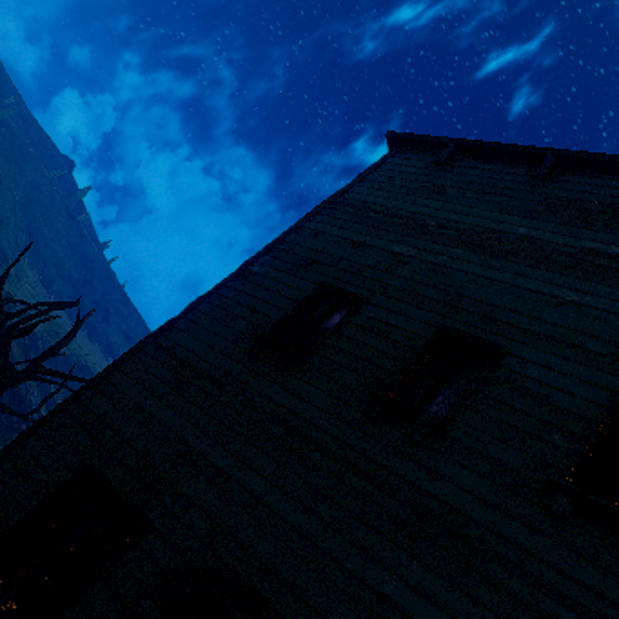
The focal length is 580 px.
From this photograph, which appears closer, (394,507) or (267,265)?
(394,507)

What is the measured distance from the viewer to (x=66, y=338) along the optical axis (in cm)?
1530

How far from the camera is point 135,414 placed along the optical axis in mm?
7196

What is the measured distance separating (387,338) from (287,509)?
2475mm

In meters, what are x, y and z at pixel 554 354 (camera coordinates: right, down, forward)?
(2.60, 0.48, 6.27)

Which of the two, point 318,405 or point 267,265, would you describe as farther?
point 267,265

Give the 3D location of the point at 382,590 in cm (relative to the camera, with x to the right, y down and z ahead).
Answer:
(59, 231, 477)

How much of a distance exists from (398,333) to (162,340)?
3390 mm

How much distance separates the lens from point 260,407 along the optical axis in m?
6.72

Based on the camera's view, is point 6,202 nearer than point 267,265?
No

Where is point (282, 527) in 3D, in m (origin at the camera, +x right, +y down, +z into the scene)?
(-0.27, 2.06, 5.47)

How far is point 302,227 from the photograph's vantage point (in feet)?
31.9

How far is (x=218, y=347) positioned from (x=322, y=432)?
7.28ft

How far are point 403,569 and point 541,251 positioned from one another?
4.61m

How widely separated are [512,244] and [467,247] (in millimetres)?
588

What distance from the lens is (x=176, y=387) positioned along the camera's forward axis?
7.37 meters

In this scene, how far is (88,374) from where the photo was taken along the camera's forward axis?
5632cm

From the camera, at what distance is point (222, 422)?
670 cm

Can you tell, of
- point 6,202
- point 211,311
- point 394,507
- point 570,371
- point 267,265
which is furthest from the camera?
point 6,202

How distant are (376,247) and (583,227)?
2.78 metres

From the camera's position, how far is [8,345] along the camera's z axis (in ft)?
48.0

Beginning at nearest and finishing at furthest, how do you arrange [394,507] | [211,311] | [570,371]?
[394,507] → [570,371] → [211,311]

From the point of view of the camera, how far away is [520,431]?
5.65m
